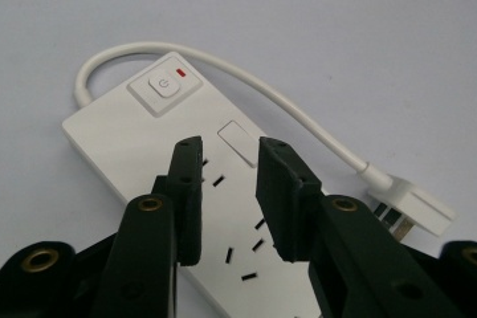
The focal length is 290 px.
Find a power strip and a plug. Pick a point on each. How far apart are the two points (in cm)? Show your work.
Power strip: pixel (166, 107), depth ≈ 16.6 cm
Plug: pixel (392, 190), depth ≈ 16.2 cm
Difference in the image plane ≈ 13.7 cm
Depth difference = 16.6 - 16.2 = 0.4 cm
Straight-line distance = √(difference in the image plane² + depth difference²) = √(13.7² + 0.4²) = 13.7 cm
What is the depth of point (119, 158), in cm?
15.4
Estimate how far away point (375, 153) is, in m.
0.205
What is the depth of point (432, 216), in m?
0.155
